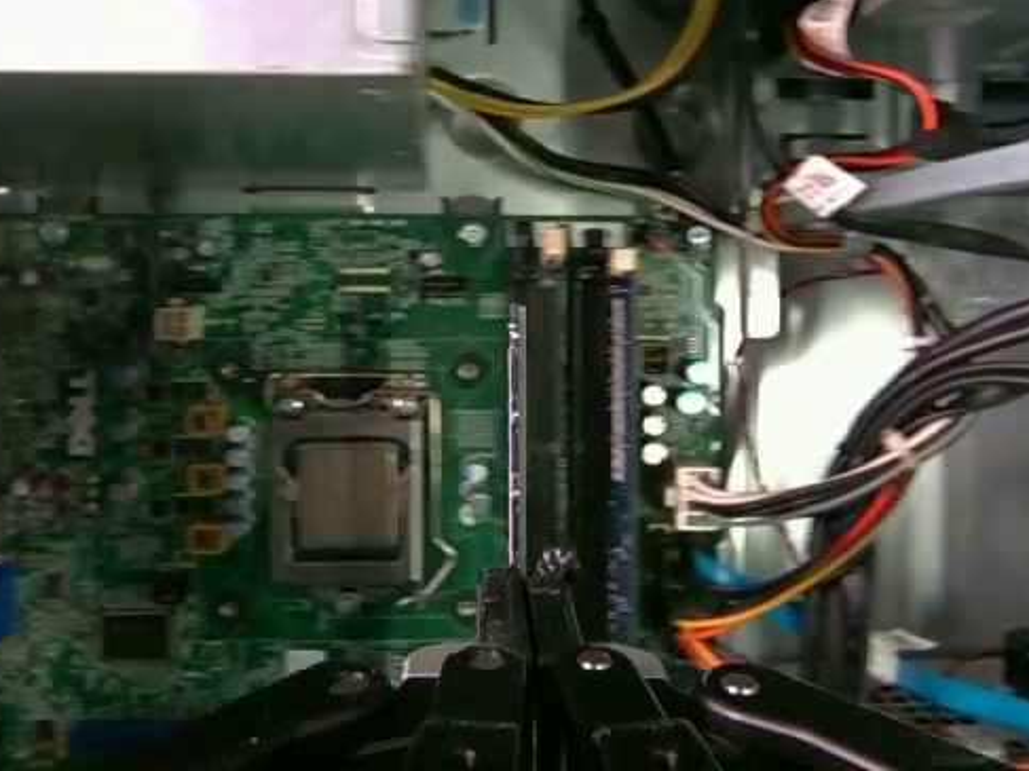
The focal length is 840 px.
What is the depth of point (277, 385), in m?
0.261
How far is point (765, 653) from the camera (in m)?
0.267
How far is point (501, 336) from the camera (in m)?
0.267
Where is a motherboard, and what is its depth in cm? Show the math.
Position in the image: (267, 431)
Edges: (1, 493), (719, 459)
Apparent span = √((719 − 1)² + (493 − 459)²) = 719 px
True span ≈ 22.5 cm
Depth = focal length × true span / apparent span = 840 × 22.5 / 719 = 26.3 cm
